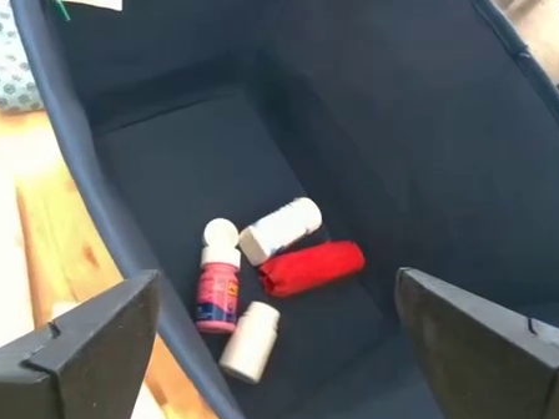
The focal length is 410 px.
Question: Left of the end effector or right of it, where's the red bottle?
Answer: right

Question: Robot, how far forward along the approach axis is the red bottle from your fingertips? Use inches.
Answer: 10.9 inches

